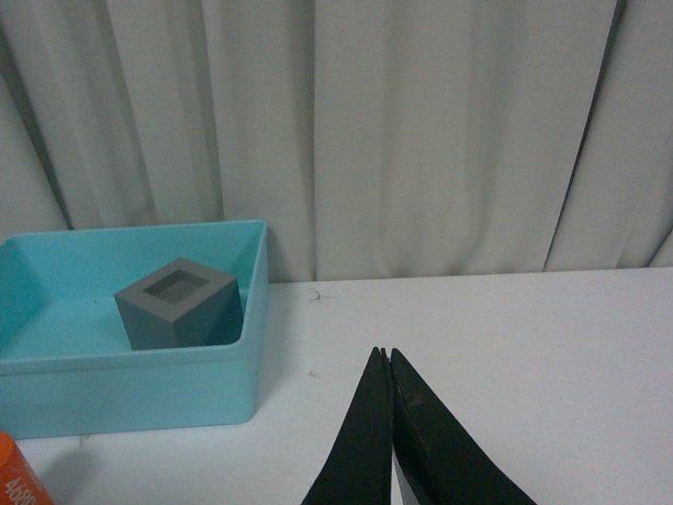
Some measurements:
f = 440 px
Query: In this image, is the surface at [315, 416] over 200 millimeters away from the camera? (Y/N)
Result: Y
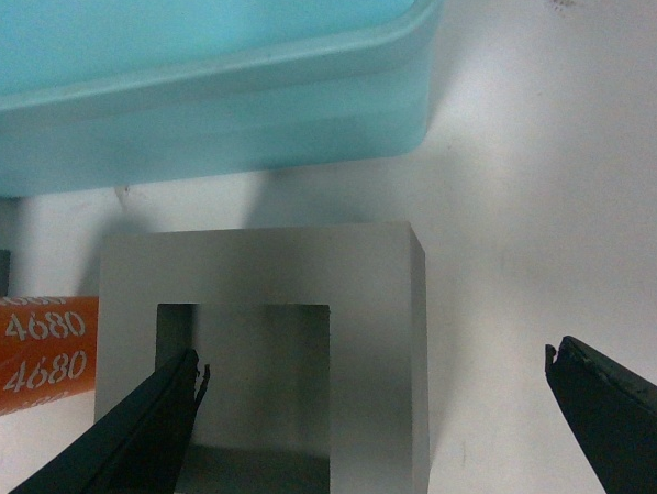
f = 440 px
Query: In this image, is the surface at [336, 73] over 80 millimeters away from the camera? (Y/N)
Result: Y
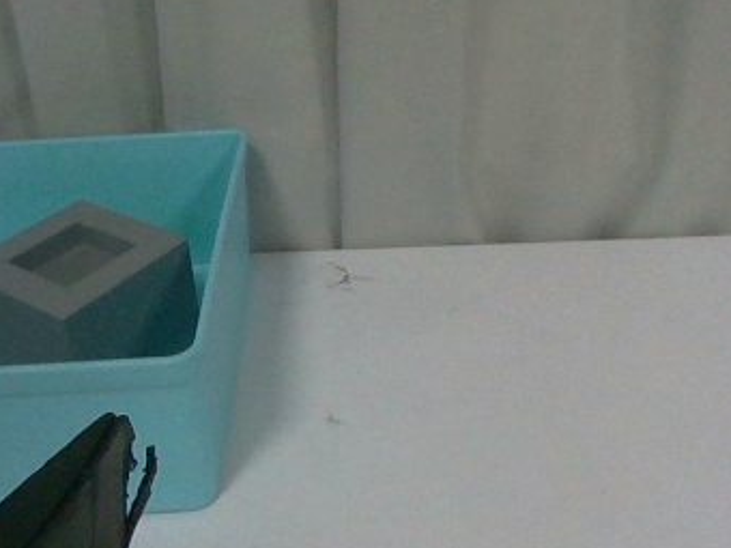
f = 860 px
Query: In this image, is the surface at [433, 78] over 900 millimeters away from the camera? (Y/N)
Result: N
